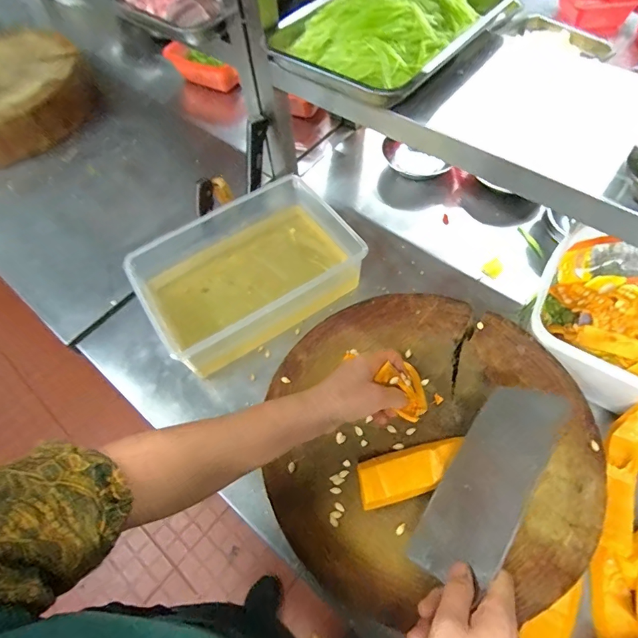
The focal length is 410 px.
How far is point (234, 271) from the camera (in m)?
0.644
